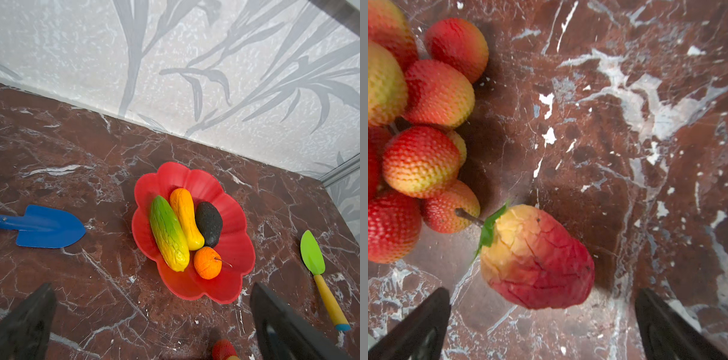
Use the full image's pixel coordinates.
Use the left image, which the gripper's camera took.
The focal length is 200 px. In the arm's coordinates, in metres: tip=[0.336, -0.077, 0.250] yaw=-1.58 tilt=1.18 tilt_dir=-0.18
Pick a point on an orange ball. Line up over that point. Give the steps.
Orange ball: at (208, 262)
Where the gripper would land: (82, 335)
Offset right in the image ≈ 0.185 m
Offset up in the image ≈ 0.093 m
Image right, in the arm's axes = (cos(yaw), sin(yaw)) = (cos(-1.58), sin(-1.58)) = (-0.009, -1.000)
Image up, in the arm's axes = (-sin(yaw), cos(yaw)) = (1.000, -0.009)
Move = offset right · image right + offset up · image up = 0.185 · (-0.009, -1.000) + 0.093 · (1.000, -0.009) = (0.091, -0.186) m
Goal = tip + move = (0.336, -0.077) + (0.091, -0.186) = (0.427, -0.263) m
Distance to move = √(0.091² + (-0.186)²) = 0.207 m
Already lined up (within 0.02 m)? 0.207 ≥ 0.02, so no
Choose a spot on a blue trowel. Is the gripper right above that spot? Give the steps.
Blue trowel: at (49, 227)
Where the gripper would land: (82, 335)
Offset right in the image ≈ -0.076 m
Offset up in the image ≈ 0.127 m
Image right, in the arm's axes = (cos(yaw), sin(yaw)) = (cos(-1.58), sin(-1.58)) = (-0.009, -1.000)
Image up, in the arm's axes = (-sin(yaw), cos(yaw)) = (1.000, -0.009)
Move = offset right · image right + offset up · image up = -0.076 · (-0.009, -1.000) + 0.127 · (1.000, -0.009) = (0.128, 0.075) m
Goal = tip + move = (0.336, -0.077) + (0.128, 0.075) = (0.464, -0.002) m
Distance to move = √(0.128² + 0.075²) = 0.148 m
Lined up (within 0.02 m)? 0.148 ≥ 0.02, so no
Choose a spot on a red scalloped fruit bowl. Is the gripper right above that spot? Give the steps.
Red scalloped fruit bowl: at (236, 249)
Where the gripper would land: (82, 335)
Offset right in the image ≈ 0.267 m
Offset up in the image ≈ 0.129 m
Image right, in the arm's axes = (cos(yaw), sin(yaw)) = (cos(-1.58), sin(-1.58)) = (-0.009, -1.000)
Image up, in the arm's axes = (-sin(yaw), cos(yaw)) = (1.000, -0.009)
Move = offset right · image right + offset up · image up = 0.267 · (-0.009, -1.000) + 0.129 · (1.000, -0.009) = (0.127, -0.268) m
Goal = tip + move = (0.336, -0.077) + (0.127, -0.268) = (0.463, -0.345) m
Distance to move = √(0.127² + (-0.268)²) = 0.297 m
Lined up (within 0.02 m)? 0.297 ≥ 0.02, so no
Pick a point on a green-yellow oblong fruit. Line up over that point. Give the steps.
Green-yellow oblong fruit: at (169, 237)
Where the gripper would land: (82, 335)
Offset right in the image ≈ 0.112 m
Offset up in the image ≈ 0.123 m
Image right, in the arm's axes = (cos(yaw), sin(yaw)) = (cos(-1.58), sin(-1.58)) = (-0.009, -1.000)
Image up, in the arm's axes = (-sin(yaw), cos(yaw)) = (1.000, -0.009)
Move = offset right · image right + offset up · image up = 0.112 · (-0.009, -1.000) + 0.123 · (1.000, -0.009) = (0.122, -0.113) m
Goal = tip + move = (0.336, -0.077) + (0.122, -0.113) = (0.458, -0.190) m
Distance to move = √(0.122² + (-0.113)²) = 0.166 m
Already lined up (within 0.02 m)? 0.166 ≥ 0.02, so no
